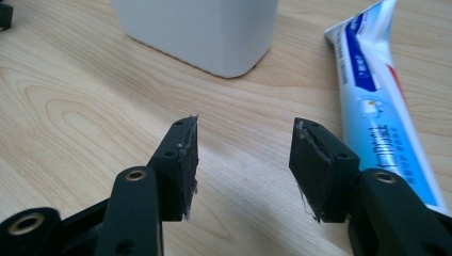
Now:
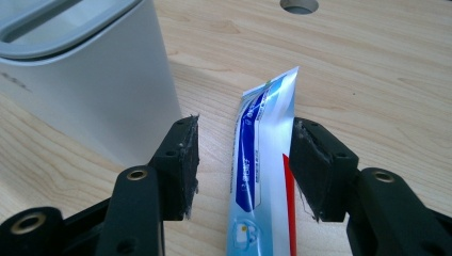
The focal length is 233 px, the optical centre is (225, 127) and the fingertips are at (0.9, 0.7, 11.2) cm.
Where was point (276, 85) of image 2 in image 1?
[376, 6]
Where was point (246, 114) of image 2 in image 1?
[348, 28]
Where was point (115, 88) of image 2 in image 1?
out of view
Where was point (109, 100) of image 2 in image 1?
out of view
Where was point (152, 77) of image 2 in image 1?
out of view
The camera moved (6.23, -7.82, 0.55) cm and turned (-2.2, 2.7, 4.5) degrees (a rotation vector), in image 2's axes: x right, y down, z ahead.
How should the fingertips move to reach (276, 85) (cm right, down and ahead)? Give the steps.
Same point in image 1: (376, 6)
Lens distortion: small
Corrected for the turn = (376, 6) rotated by (2.2, -2.7, -4.5) degrees = (354, -13)
Parallax in y = -13 - 85 = -98 px
Pixels from centre = -13 - 127 = -140 px
Depth = (focal length * move down - pixels from centre * move ahead) / parallax = (233 * (-7.82) - (-140) * 0.55) / (-98) = (-1822.06 - (-77)) / (-98) = -1745.06 / (-98) = 17.8 cm
Right of the camera = (x - centre x) * depth / focal length = (276 - 225) * 17.8 / 233 = 3.9 cm
Down from the camera = (y - centre y) * depth / focal length = (85 - 127) * 17.8 / 233 = -3.2 cm
From the fingertips = (right, down, depth) - fingertips = (3.9, -3.2, 17.8) - (0.9, 0.7, 11.2) = (3.0, -3.9, 6.6) cm
Between the fingers? no
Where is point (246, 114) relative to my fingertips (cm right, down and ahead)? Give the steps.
Same point in image 1: (348, 28)
Lens distortion: small
Corrected for the turn = (348, 28) rotated by (2.2, -2.7, -4.5) degrees = (328, 11)
Parallax in y = 11 - 114 = -103 px
Pixels from centre = 11 - 127 = -116 px
Depth = (focal length * move down - pixels from centre * move ahead) / parallax = (233 * (-7.82) - (-116) * 0.55) / (-103) = (-1822.06 - (-63.8)) / (-103) = -1758.26 / (-103) = 17.1 cm
Right of the camera = (x - centre x) * depth / focal length = (246 - 225) * 17.1 / 233 = 1.5 cm
Down from the camera = (y - centre y) * depth / focal length = (114 - 127) * 17.1 / 233 = -1.0 cm
From the fingertips = (right, down, depth) - fingertips = (1.5, -1.0, 17.1) - (0.9, 0.7, 11.2) = (0.6, -1.7, 5.9) cm
Between the fingers? no
